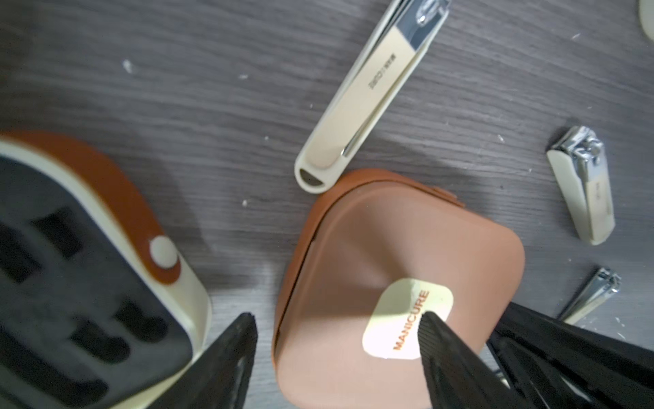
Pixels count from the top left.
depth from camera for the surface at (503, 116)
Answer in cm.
Around 11.5 centimetres
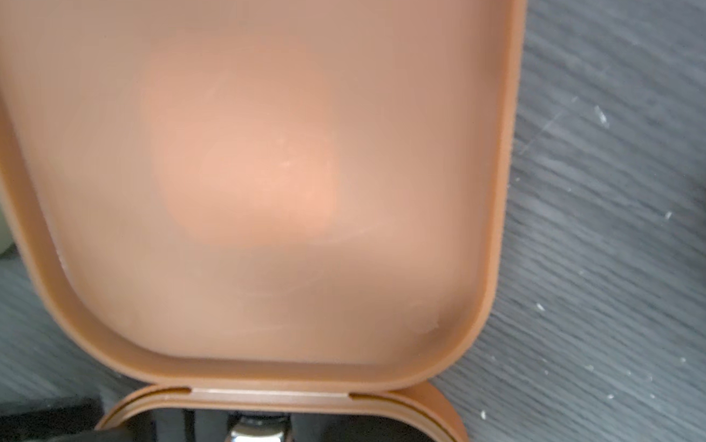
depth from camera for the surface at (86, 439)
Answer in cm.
Around 8.5 centimetres
